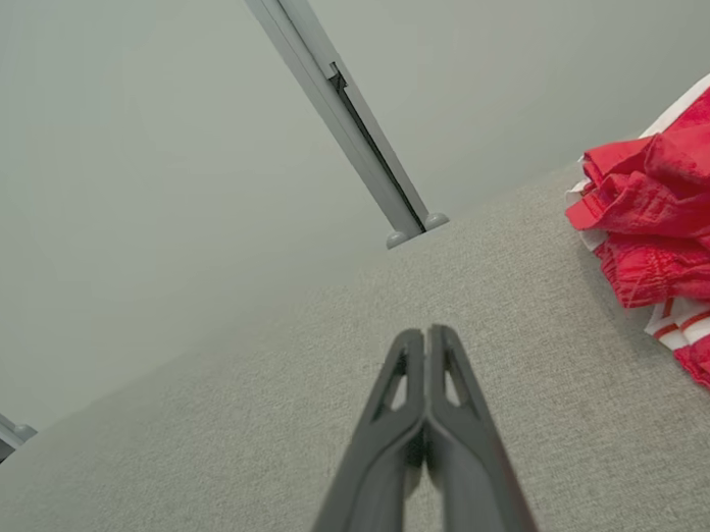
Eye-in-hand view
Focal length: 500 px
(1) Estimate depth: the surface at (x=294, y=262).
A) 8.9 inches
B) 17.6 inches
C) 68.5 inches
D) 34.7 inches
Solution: D) 34.7 inches
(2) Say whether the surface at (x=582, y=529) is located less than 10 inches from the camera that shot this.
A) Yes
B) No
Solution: A) Yes
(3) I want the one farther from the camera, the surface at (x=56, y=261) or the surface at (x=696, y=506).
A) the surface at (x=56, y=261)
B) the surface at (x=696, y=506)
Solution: A) the surface at (x=56, y=261)
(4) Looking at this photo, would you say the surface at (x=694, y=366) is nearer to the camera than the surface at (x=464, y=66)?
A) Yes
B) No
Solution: A) Yes
